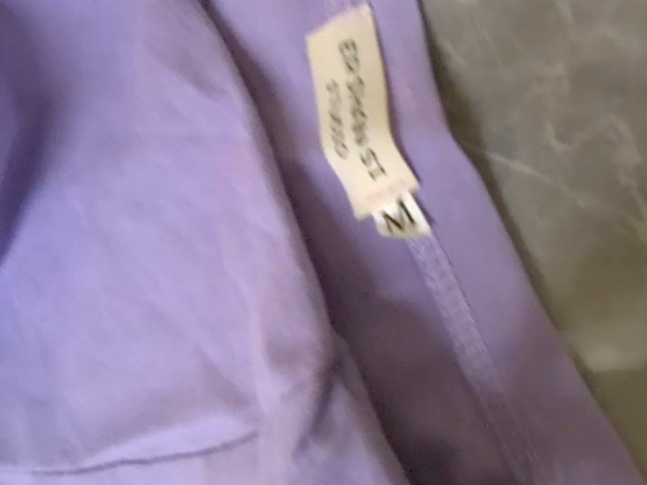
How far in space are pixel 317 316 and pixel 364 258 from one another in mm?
15

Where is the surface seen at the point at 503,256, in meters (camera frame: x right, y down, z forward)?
(0.035, 0.002, 0.110)

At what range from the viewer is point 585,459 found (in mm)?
103

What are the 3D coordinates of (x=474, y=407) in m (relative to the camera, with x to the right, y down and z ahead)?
(0.031, 0.031, 0.115)

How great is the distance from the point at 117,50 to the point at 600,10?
107 mm

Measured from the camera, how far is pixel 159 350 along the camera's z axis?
151mm

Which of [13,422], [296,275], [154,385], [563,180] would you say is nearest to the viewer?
[563,180]

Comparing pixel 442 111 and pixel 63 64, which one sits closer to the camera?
pixel 442 111

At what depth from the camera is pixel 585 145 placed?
0.104 meters

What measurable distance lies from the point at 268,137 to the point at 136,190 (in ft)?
0.116

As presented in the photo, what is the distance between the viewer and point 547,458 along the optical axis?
0.107 metres

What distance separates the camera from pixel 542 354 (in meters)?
0.107

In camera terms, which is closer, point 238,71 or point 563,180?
point 563,180

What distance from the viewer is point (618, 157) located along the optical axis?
0.100 meters

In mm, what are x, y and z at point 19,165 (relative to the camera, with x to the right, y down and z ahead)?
(-70, -17, 167)

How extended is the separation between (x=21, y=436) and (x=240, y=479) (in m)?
0.069

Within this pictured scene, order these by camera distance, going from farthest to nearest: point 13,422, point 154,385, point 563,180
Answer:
point 13,422
point 154,385
point 563,180

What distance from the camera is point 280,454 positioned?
0.130 m

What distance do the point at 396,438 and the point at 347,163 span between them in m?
0.055

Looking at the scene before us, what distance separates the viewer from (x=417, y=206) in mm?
119

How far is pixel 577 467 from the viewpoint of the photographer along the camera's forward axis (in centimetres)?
10.4

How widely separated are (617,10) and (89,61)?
4.67 inches

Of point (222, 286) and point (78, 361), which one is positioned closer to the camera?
point (222, 286)
